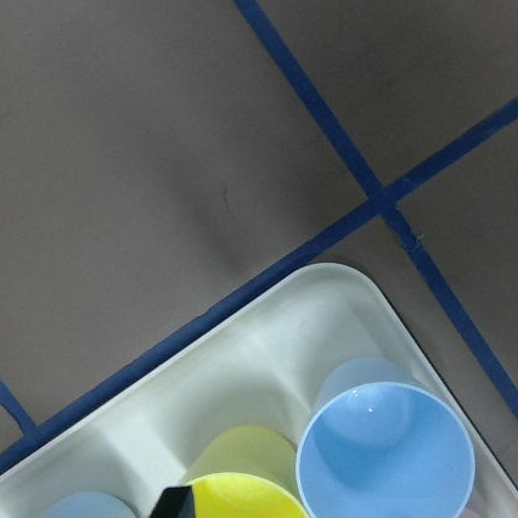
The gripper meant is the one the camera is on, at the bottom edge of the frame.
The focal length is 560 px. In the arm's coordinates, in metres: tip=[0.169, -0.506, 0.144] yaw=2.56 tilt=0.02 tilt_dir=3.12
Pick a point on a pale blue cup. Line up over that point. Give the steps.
Pale blue cup: pixel (384, 452)
Where the gripper would land: (342, 383)
Error right in the picture ~ 0.024 m
Error up in the picture ~ -0.048 m
Picture right, in the arm's axes = (cos(yaw), sin(yaw)) = (cos(2.56), sin(2.56)) = (-0.836, 0.549)
Picture up, in the arm's axes = (-sin(yaw), cos(yaw)) = (-0.549, -0.836)
Move = error right * picture right + error up * picture up = 0.024 * (-0.836, 0.549) + (-0.048) * (-0.549, -0.836) = (0.006, 0.053) m
New position = tip + move = (0.169, -0.506) + (0.006, 0.053) = (0.175, -0.453) m
Length of the move = sqrt(0.006**2 + 0.053**2) = 0.053 m
Lined up before moving (within 0.02 m)? 0.053 >= 0.02, so no
